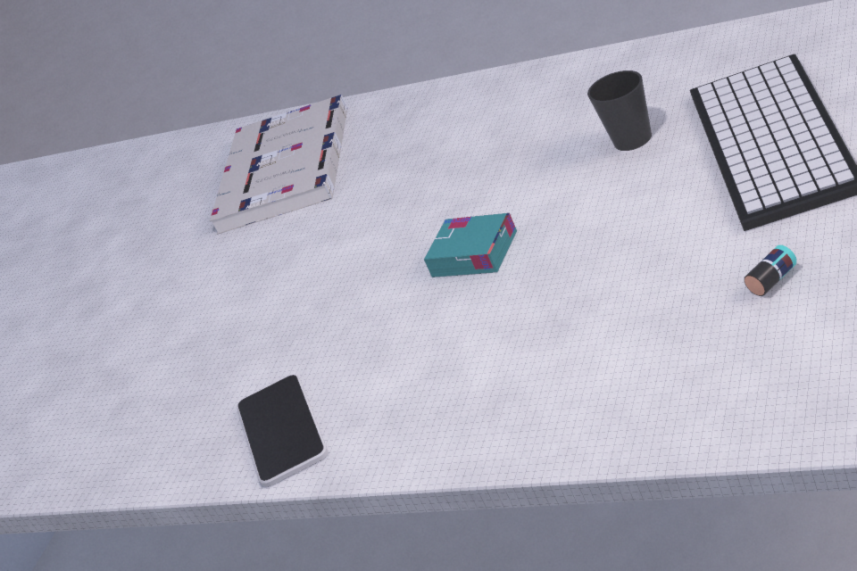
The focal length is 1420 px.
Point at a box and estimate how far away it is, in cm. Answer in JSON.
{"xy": [470, 245], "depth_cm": 158.4}
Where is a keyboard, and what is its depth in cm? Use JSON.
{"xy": [774, 143], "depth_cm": 154.3}
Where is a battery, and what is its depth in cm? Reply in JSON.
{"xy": [770, 270], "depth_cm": 136.6}
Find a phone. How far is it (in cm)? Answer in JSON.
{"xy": [281, 430], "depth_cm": 147.6}
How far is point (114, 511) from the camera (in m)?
1.490
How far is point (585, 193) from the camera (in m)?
1.635
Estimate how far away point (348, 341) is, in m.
1.575
